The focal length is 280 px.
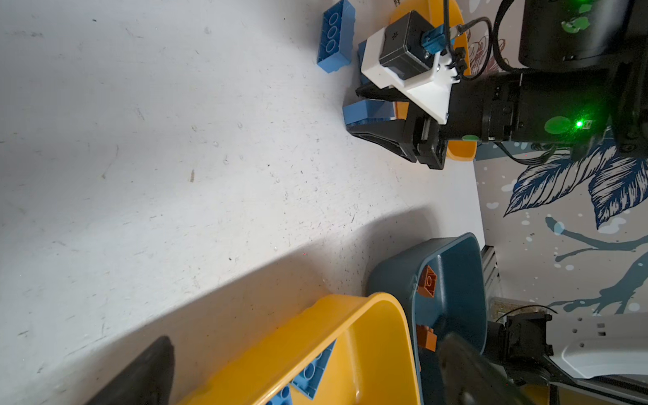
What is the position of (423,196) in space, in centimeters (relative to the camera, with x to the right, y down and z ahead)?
(16.3, -1.1, 47.2)

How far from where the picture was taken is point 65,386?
141 millimetres

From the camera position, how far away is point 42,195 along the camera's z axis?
0.135 metres

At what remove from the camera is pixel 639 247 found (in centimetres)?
59.2

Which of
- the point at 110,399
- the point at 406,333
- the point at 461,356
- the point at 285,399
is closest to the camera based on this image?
the point at 110,399

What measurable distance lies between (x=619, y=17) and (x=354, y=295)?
289mm

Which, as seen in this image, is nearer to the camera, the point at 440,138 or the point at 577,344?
the point at 440,138

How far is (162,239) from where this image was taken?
177 mm

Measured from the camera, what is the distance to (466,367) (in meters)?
0.085

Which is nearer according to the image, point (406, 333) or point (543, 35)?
point (543, 35)

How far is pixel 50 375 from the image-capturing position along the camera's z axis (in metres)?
0.136

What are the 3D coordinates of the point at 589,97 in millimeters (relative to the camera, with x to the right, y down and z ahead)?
(191, -72, 211)

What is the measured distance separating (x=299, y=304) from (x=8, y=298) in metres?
0.191

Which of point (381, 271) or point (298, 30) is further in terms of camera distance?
point (381, 271)

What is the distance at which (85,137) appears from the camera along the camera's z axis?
0.148 meters

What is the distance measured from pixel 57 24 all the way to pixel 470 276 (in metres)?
0.538

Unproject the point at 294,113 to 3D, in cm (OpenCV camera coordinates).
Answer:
(-2.9, -8.2, 26.7)

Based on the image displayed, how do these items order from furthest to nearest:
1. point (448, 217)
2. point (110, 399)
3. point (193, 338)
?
1. point (448, 217)
2. point (193, 338)
3. point (110, 399)

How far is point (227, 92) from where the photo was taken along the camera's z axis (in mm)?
215

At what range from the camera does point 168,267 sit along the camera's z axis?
0.587ft

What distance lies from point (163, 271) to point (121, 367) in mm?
52

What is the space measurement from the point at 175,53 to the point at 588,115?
301mm

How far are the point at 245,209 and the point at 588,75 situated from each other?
27.0cm
